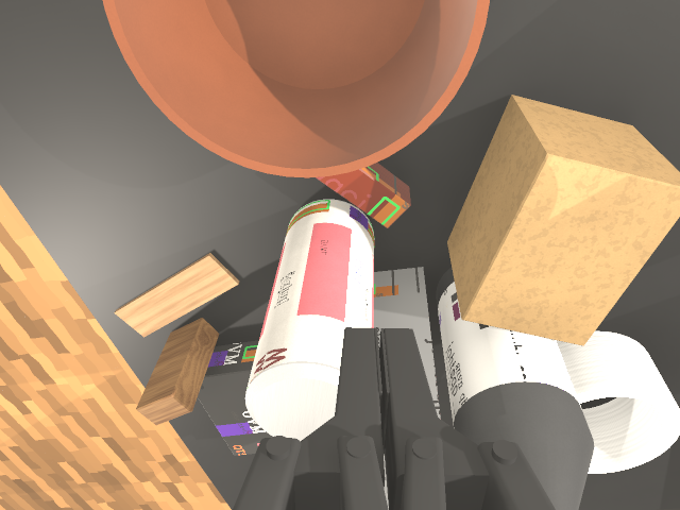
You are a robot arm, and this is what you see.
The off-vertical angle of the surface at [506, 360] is 0°.
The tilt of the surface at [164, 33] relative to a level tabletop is 82°.
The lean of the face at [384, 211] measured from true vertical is 90°.
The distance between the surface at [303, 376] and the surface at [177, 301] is 187 mm.
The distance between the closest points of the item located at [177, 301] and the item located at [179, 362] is 8 mm.
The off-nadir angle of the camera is 36°.
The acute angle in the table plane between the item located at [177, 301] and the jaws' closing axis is 36°.
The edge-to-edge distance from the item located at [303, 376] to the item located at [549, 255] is 45 mm.
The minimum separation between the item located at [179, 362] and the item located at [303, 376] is 93 mm.
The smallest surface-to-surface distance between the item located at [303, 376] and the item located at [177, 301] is 48 mm.
